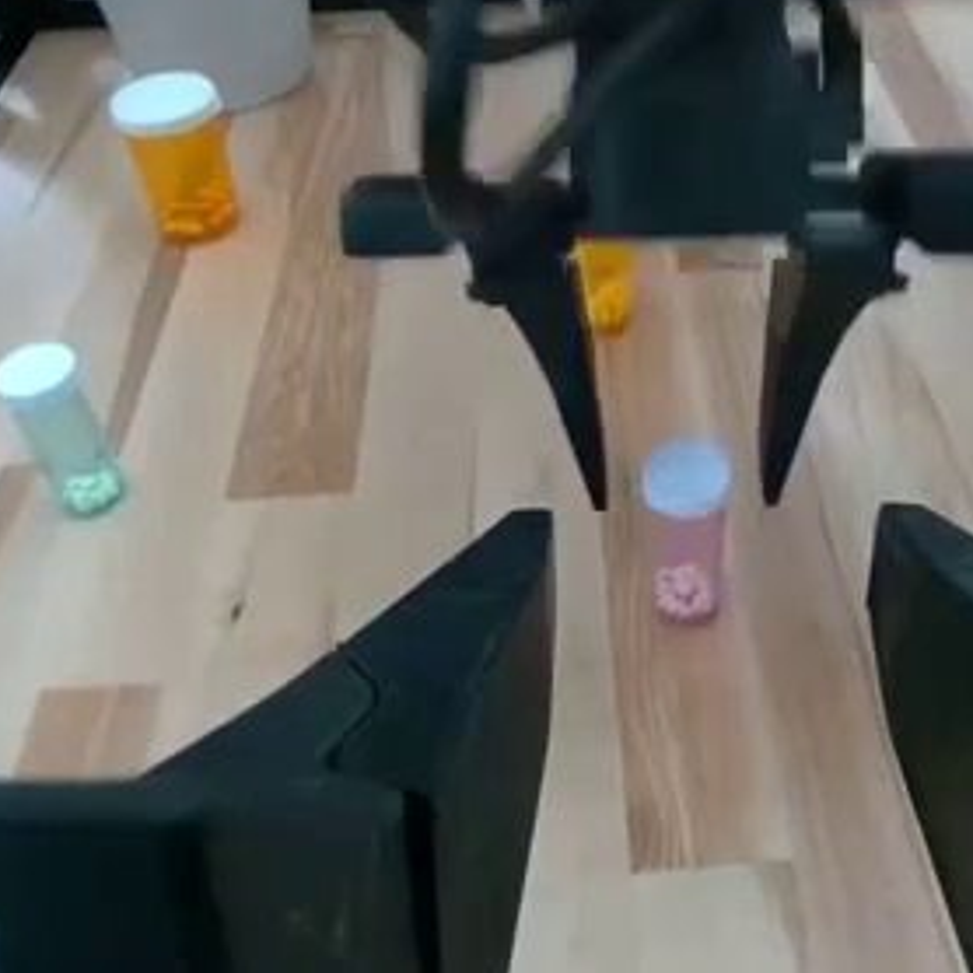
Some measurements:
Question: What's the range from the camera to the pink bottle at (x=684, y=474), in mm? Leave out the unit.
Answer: 328

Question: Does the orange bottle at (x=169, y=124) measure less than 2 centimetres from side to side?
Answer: no

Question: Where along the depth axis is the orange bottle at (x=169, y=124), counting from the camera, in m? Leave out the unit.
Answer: 0.485

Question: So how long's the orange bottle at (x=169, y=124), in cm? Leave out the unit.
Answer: 7.4

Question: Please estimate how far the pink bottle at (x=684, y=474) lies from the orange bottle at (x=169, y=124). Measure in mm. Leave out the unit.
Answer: 294

